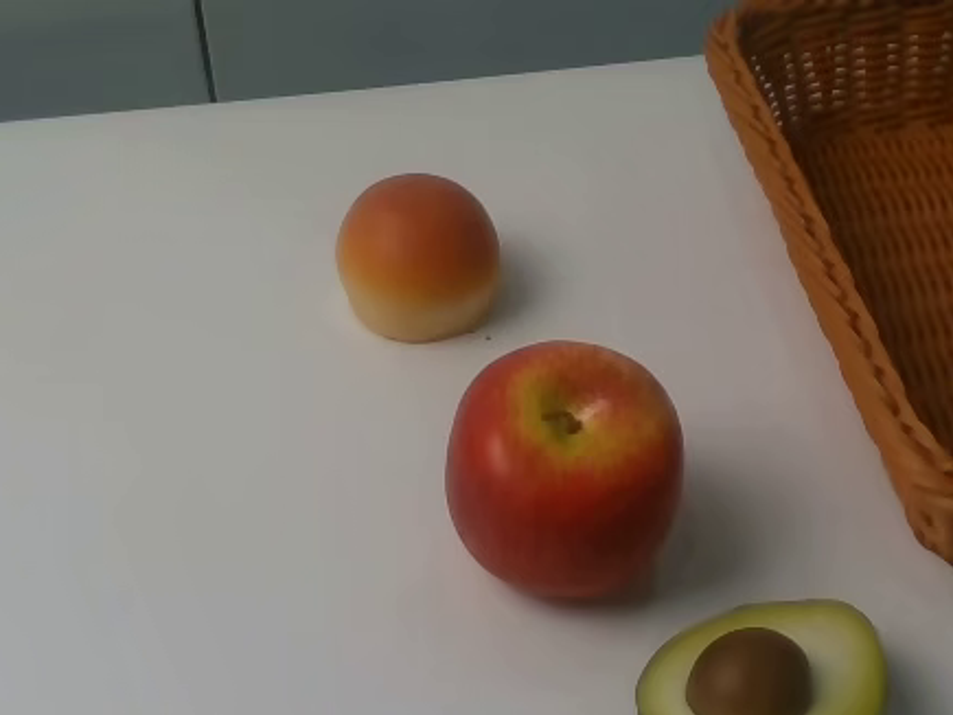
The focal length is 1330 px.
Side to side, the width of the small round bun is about 65 mm.
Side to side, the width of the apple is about 77 mm.
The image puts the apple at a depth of 424 mm.
